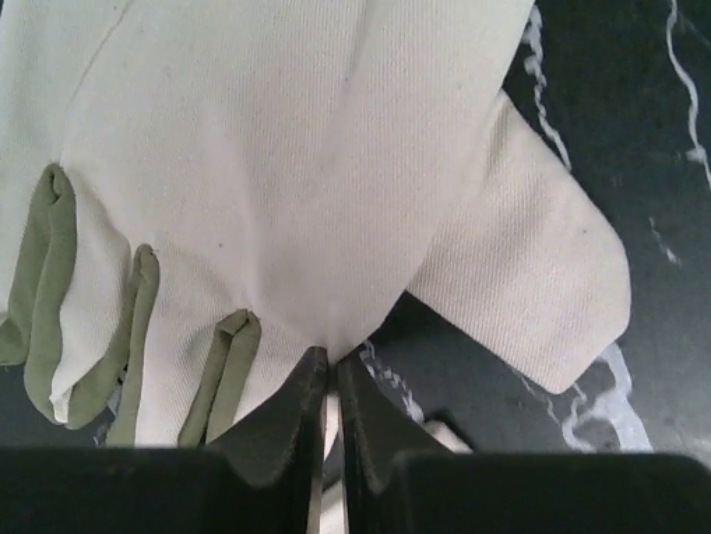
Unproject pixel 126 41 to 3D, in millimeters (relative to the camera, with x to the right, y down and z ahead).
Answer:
(-61, -60, 145)

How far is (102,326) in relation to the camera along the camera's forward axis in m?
0.167

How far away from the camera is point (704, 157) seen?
12.0 centimetres

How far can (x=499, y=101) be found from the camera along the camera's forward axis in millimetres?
125

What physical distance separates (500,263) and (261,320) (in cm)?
6.7

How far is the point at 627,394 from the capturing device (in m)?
0.139

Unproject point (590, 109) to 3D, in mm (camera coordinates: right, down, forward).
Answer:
(51, -34, 123)

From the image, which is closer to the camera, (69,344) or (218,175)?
(218,175)

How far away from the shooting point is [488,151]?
128 mm

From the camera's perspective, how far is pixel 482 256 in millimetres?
134

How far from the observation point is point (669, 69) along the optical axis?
0.117m

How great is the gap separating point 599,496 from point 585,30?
113mm

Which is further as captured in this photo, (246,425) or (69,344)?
(69,344)

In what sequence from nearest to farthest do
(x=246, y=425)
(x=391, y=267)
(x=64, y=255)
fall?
(x=246, y=425) < (x=391, y=267) < (x=64, y=255)

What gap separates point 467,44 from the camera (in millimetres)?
122

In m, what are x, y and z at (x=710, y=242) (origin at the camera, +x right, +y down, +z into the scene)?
(0.079, -0.005, 0.124)

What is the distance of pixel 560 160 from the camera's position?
0.128 metres

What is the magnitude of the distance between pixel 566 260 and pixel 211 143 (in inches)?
3.69

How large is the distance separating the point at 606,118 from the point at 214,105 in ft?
0.307

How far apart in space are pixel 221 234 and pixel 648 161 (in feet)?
0.347

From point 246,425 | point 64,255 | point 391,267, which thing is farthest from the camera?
point 64,255
